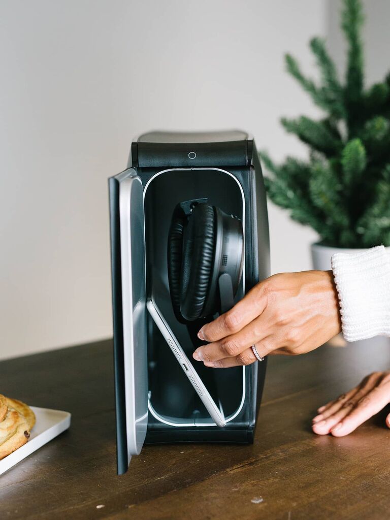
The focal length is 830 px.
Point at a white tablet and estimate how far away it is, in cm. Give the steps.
Pixel: (186, 363)
Edge pixels: (148, 299), (223, 426)
Size in pixels = √((223 − 148)² + (426 − 299)²) = 147 px
Physical size ≈ 13.8 cm
Depth = focal length × physical size / size in pixels = 830 × 13.8 / 147 = 77.9 cm
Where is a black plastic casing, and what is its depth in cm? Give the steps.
Pixel: (255, 260)
Edge pixels: (193, 440), (203, 133)
Size in pixels = √((203 − 193)² + (440 − 133)²) = 307 px
Physical size ≈ 29.1 cm
Depth = focal length × physical size / size in pixels = 830 × 29.1 / 307 = 78.7 cm
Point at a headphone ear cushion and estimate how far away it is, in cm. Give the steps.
Pixel: (197, 260)
Edge pixels: (190, 320), (203, 203)
Size in pixels = √((203 − 190)² + (320 − 203)²) = 118 px
Physical size ≈ 10.0 cm
Depth = focal length × physical size / size in pixels = 830 × 10.0 / 118 = 70.3 cm
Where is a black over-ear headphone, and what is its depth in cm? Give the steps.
Pixel: (203, 260)
Edge pixels: (201, 317), (205, 198)
Size in pixels = √((205 − 201)² + (317 − 198)²) = 119 px
Physical size ≈ 10.3 cm
Depth = focal length × physical size / size in pixels = 830 × 10.3 / 119 = 71.8 cm
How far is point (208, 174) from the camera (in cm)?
79.5
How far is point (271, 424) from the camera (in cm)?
83.1
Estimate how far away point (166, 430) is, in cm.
78.8
